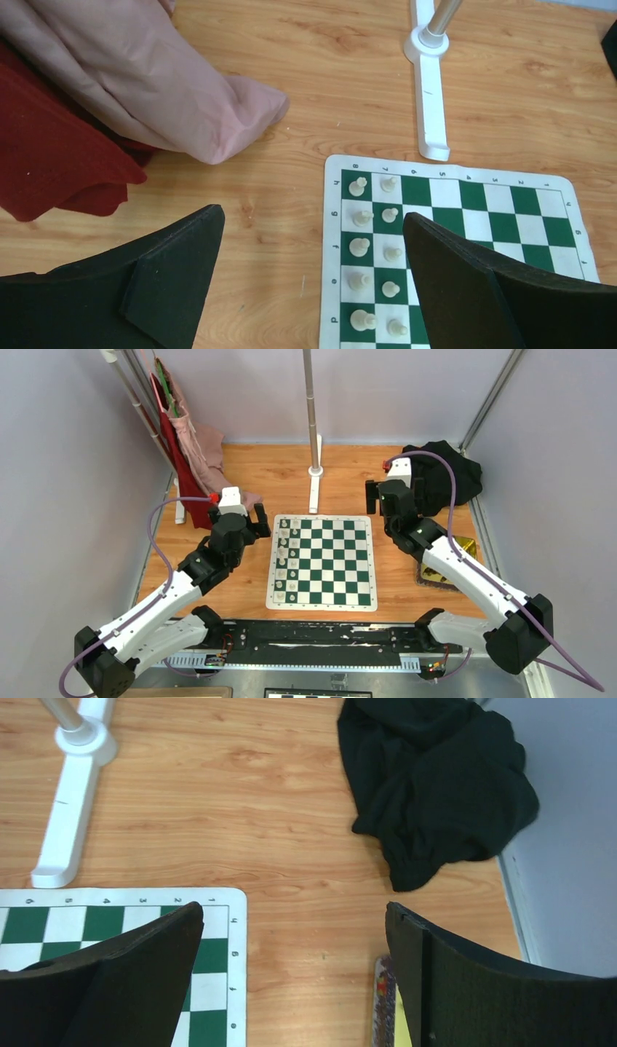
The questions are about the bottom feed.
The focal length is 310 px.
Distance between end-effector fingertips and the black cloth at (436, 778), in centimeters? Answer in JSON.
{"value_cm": 27.7}

